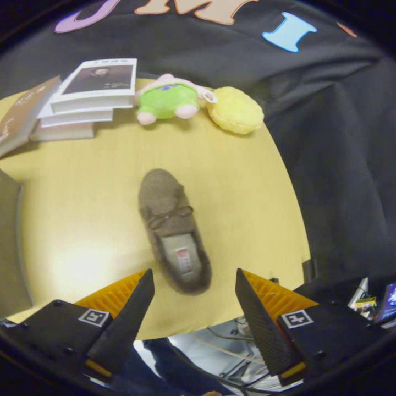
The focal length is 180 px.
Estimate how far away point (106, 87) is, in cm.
24.4
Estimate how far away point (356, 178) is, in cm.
61.3
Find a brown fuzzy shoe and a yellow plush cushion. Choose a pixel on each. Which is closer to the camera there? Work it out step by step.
Brown fuzzy shoe: pixel (174, 228), depth ~ 24.4 cm
Yellow plush cushion: pixel (236, 110), depth ~ 41.0 cm
Depths: 24.4 < 41.0
Closer: brown fuzzy shoe
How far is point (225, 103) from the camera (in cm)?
41.2
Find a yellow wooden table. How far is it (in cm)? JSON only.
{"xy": [77, 220], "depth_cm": 26.2}
